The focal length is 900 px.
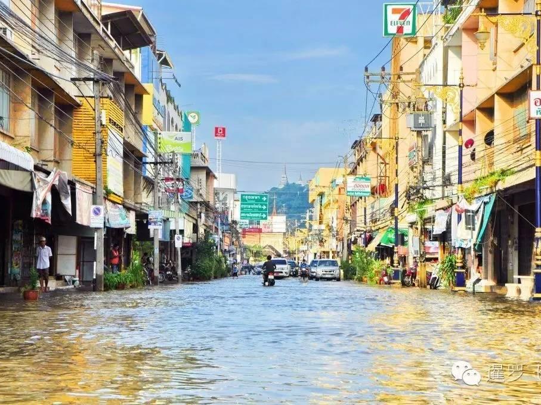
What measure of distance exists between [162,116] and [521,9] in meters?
45.1

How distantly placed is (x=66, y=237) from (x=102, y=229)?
15.8 ft

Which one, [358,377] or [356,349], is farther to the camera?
[356,349]

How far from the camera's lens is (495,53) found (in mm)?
39102

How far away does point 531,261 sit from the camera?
3519cm

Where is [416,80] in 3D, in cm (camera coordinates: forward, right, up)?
(5842, 949, 792)

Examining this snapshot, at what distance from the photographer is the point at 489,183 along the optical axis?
113 ft

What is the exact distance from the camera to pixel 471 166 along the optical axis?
44.8 metres

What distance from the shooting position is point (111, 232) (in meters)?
49.4

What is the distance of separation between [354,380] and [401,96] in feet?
195

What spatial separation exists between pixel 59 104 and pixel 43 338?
2868 centimetres

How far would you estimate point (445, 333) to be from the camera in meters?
14.4

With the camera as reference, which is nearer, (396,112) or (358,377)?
(358,377)

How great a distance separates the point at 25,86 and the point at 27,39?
2692mm

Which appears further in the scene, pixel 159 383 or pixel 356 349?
pixel 356 349

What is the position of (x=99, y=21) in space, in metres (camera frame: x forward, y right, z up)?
(44.32, -8.39, 8.88)

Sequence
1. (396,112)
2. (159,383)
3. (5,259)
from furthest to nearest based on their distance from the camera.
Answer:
(396,112), (5,259), (159,383)

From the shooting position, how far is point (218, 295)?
32.6 metres

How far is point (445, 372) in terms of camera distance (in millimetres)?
9408

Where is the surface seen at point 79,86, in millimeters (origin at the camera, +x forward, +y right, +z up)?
(43271, -9135, 5553)

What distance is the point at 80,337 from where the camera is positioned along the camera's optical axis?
1332cm

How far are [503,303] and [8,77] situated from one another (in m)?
17.9

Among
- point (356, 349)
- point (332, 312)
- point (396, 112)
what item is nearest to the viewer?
point (356, 349)
